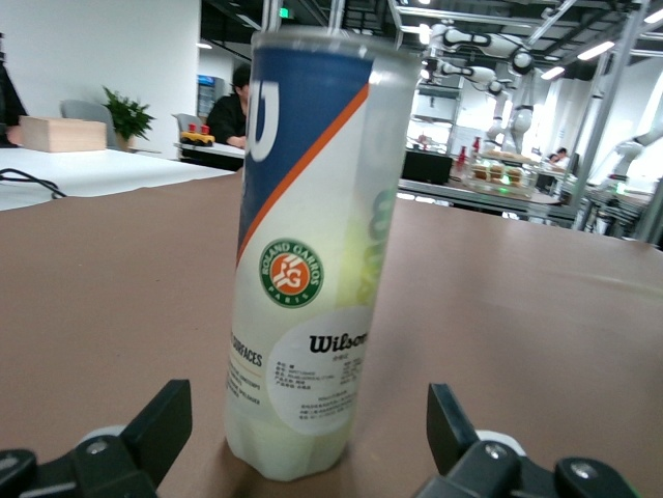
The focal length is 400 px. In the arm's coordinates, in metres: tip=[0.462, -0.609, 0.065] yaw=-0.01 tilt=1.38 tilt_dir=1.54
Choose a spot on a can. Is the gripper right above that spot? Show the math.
Can: pixel (329, 101)
Spot straight below the gripper: below the picture
Gap right in the picture ≈ -0.007 m
Gap up in the picture ≈ 0.014 m
Picture right, in the arm's axes = (cos(yaw), sin(yaw)) = (cos(-0.01), sin(-0.01)) = (1.000, -0.010)
Picture up, in the arm's axes = (-sin(yaw), cos(yaw)) = (0.010, 1.000)
Move = gap right × picture right + gap up × picture up = -0.007 × (1.000, -0.010) + 0.014 × (0.010, 1.000) = (-0.007, 0.014) m
Goal = tip + move = (0.462, -0.609) + (-0.007, 0.014) = (0.455, -0.595) m
Length of the move = √((-0.007)² + 0.014²) = 0.016 m
Lined up (within 0.02 m)? 0.016 < 0.02, so yes
